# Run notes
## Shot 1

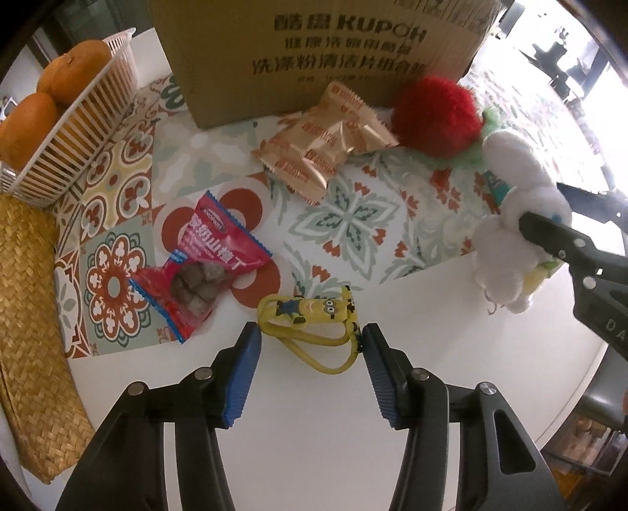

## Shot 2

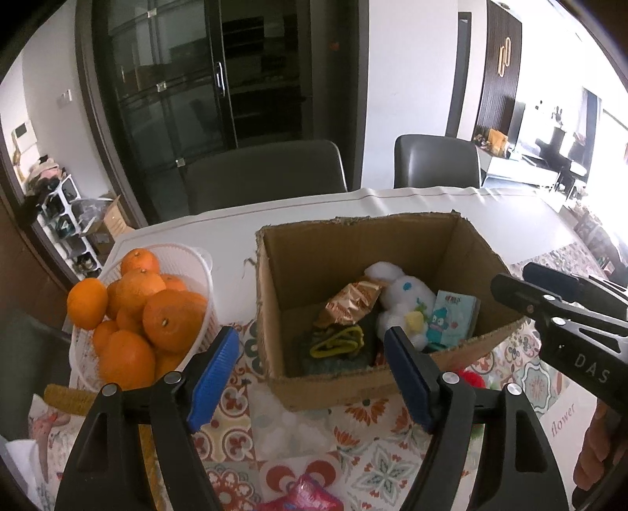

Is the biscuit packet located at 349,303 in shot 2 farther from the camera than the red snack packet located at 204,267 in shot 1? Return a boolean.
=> true
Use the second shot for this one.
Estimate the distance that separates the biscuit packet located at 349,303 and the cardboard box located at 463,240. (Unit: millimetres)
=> approx. 159 mm
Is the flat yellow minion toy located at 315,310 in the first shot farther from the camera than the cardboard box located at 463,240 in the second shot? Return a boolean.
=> false
